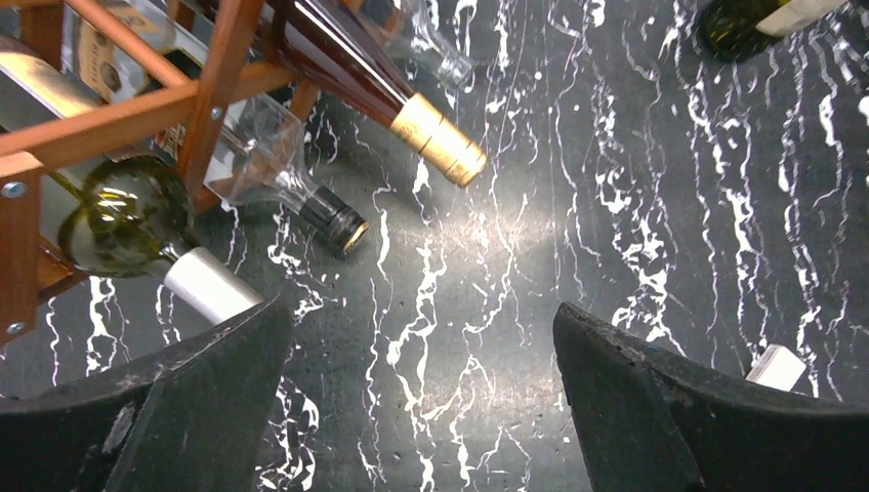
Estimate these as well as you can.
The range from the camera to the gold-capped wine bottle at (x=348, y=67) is two hundred sixty-eight millimetres.
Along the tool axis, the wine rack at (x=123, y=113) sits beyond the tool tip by one hundred millimetres.
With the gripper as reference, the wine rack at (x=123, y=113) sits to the left.
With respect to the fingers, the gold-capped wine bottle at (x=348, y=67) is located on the left.
